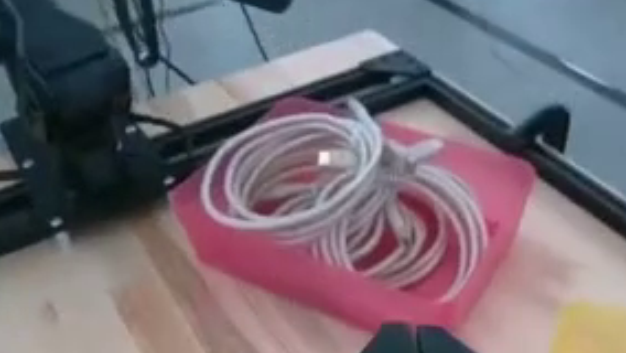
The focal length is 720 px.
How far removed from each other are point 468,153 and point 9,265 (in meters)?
0.415

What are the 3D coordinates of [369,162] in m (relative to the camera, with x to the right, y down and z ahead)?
(0.045, -0.011, 0.578)

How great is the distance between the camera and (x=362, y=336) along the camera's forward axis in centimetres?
54.3

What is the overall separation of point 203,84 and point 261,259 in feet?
1.144

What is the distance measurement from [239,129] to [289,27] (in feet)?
7.315

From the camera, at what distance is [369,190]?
1.889ft

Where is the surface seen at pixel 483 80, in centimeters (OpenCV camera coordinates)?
(60.3, -33.4, 254.3)

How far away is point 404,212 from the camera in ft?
1.957

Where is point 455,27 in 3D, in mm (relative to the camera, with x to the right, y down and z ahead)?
(567, -586, 2889)

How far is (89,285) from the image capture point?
2.010 feet

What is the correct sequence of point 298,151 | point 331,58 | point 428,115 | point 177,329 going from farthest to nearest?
point 331,58 > point 428,115 > point 298,151 > point 177,329

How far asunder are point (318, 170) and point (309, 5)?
8.626 feet

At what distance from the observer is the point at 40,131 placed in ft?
2.019

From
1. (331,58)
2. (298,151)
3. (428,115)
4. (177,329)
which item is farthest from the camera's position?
(331,58)

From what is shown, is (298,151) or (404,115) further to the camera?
(404,115)

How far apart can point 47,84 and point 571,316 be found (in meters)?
0.442

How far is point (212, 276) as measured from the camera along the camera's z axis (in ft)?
1.995

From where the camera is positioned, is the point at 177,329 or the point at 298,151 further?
the point at 298,151

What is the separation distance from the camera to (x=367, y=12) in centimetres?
306.6

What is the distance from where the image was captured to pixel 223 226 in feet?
1.866

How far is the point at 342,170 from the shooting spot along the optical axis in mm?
608

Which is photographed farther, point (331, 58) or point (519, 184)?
point (331, 58)

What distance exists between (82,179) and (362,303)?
11.08 inches
